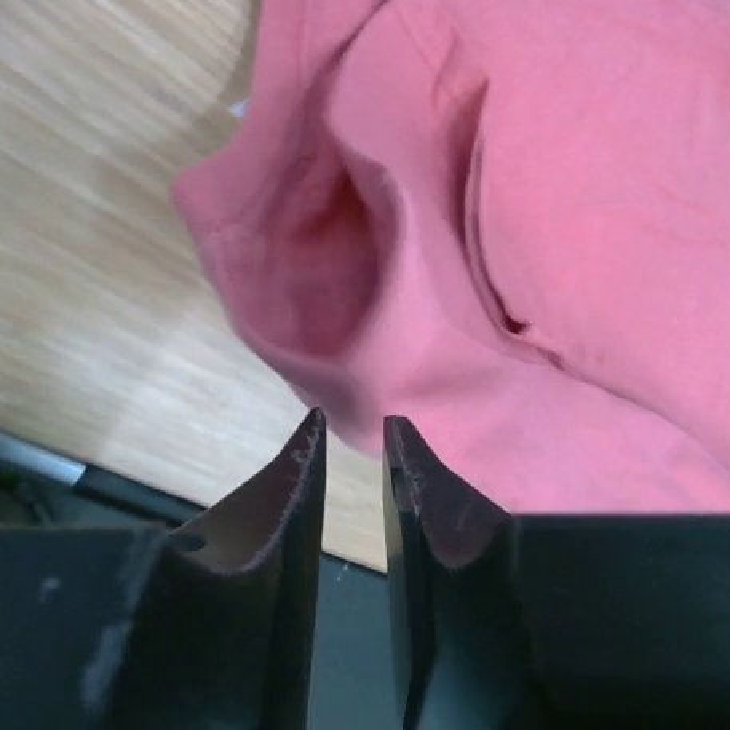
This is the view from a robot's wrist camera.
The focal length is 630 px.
> Is the pink cloth at (524, 210) located on the left relative to the gripper in this image?
no
> Would the gripper still be short of the pink cloth at (524, 210) after advancing 380 millimetres in the direction it points?
no
